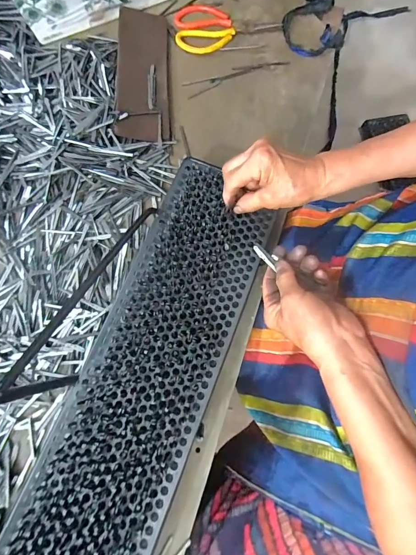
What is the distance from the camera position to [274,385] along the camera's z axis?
20.37 inches

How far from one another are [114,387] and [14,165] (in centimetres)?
36.4

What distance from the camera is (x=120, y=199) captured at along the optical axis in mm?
503

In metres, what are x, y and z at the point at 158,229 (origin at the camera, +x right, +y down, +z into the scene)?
(-0.061, -0.069, 0.426)

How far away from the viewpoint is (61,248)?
19.34 inches

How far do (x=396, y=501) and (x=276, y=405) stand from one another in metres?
0.219

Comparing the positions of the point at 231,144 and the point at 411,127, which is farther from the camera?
the point at 231,144

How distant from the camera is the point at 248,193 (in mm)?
378

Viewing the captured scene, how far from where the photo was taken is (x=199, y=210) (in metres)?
0.427

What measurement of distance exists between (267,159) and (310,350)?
18.9 centimetres

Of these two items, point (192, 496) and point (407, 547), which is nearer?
point (407, 547)

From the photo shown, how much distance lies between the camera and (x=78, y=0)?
507 millimetres

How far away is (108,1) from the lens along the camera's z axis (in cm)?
52.4

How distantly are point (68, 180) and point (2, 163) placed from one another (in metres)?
0.109

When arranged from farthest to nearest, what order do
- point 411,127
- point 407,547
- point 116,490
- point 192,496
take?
point 192,496, point 116,490, point 411,127, point 407,547

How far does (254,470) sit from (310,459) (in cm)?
8.7

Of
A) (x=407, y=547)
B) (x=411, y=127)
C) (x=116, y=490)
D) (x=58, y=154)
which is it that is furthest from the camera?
(x=58, y=154)

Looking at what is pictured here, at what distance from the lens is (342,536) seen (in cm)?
40.3

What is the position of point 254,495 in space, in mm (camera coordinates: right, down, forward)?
(58, 257, 466)

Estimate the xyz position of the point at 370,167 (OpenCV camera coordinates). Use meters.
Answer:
(0.172, -0.121, 0.337)

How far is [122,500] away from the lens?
381 millimetres

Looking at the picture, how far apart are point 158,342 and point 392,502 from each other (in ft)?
0.823

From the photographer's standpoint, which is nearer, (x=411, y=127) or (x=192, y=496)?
(x=411, y=127)
